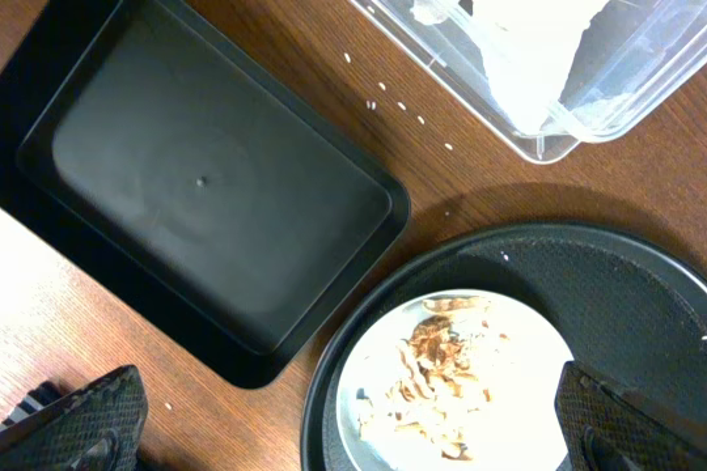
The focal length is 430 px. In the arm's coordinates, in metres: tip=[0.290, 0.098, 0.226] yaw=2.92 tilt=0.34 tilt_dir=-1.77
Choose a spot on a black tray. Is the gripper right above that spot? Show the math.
Black tray: at (142, 145)
Spot straight below the gripper: (356, 246)
Error right in the picture ≈ -0.163 m
Error up in the picture ≈ 0.076 m
Picture right, in the arm's axes = (cos(yaw), sin(yaw)) = (cos(2.92), sin(2.92)) = (-0.976, 0.220)
Picture up, in the arm's axes = (-sin(yaw), cos(yaw)) = (-0.220, -0.976)
Move = error right · picture right + error up · picture up = -0.163 · (-0.976, 0.220) + 0.076 · (-0.220, -0.976) = (0.142, -0.110) m
Target = tip + move = (0.290, 0.098) + (0.142, -0.110) = (0.432, -0.012) m
Length of the move = √(0.142² + (-0.110)²) = 0.180 m
Lined up (within 0.02 m)? 0.180 ≥ 0.02, so no
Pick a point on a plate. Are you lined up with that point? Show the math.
Plate: at (524, 444)
Spot straight below the gripper: (356, 246)
Error right in the picture ≈ 0.139 m
Error up in the picture ≈ -0.160 m
Picture right, in the arm's axes = (cos(yaw), sin(yaw)) = (cos(2.92), sin(2.92)) = (-0.976, 0.220)
Picture up, in the arm's axes = (-sin(yaw), cos(yaw)) = (-0.220, -0.976)
Move = error right · picture right + error up · picture up = 0.139 · (-0.976, 0.220) + (-0.160) · (-0.220, -0.976) = (-0.100, 0.187) m
Target = tip + move = (0.290, 0.098) + (-0.100, 0.187) = (0.190, 0.285) m
Length of the move = √((-0.100)² + 0.187²) = 0.212 m
Lined up (within 0.02 m)? 0.212 ≥ 0.02, so no
